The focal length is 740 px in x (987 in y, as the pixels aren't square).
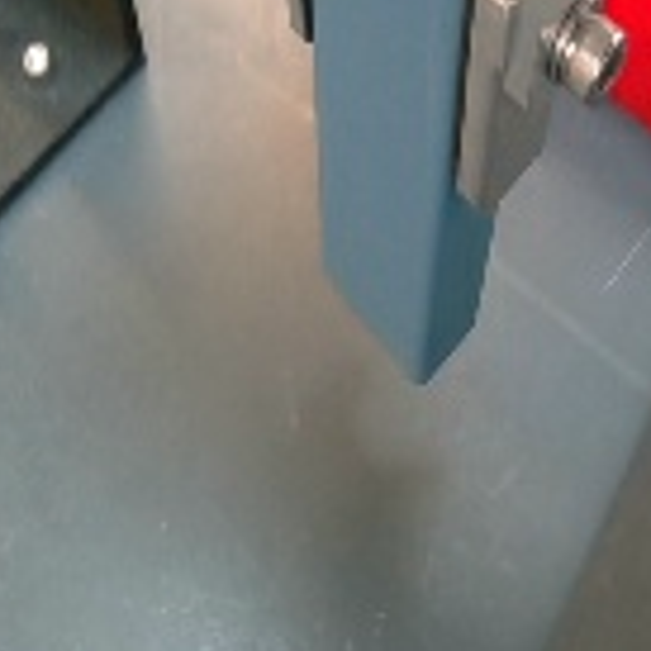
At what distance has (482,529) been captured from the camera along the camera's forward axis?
22.3cm

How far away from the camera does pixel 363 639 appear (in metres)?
0.21

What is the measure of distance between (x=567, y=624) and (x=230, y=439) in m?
0.10

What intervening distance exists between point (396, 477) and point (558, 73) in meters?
0.14

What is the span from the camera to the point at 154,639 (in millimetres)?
213

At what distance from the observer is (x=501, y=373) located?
24.1 centimetres

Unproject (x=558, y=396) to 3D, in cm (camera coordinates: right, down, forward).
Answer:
(7.5, 1.7, 23.7)

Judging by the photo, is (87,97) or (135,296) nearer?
(135,296)

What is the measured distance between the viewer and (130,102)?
0.927 feet

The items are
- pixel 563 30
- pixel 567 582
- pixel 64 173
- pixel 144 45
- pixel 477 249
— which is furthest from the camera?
pixel 144 45

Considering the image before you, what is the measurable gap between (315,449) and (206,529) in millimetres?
36

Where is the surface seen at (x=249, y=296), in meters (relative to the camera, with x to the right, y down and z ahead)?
(-0.025, -0.008, 0.251)

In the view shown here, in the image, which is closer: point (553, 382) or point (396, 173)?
point (396, 173)

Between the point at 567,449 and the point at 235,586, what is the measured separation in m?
0.10

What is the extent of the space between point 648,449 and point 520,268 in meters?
0.06

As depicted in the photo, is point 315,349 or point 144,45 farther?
point 144,45

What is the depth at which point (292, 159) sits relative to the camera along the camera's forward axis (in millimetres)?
272

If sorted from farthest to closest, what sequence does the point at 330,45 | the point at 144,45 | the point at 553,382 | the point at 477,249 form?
the point at 144,45, the point at 553,382, the point at 477,249, the point at 330,45

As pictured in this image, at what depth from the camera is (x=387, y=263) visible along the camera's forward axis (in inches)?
6.73

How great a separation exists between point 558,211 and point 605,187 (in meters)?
0.02

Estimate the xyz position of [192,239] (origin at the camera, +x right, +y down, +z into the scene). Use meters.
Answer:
(-0.046, -0.023, 0.260)

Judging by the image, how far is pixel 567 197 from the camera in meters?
0.27

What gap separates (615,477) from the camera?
0.747 ft
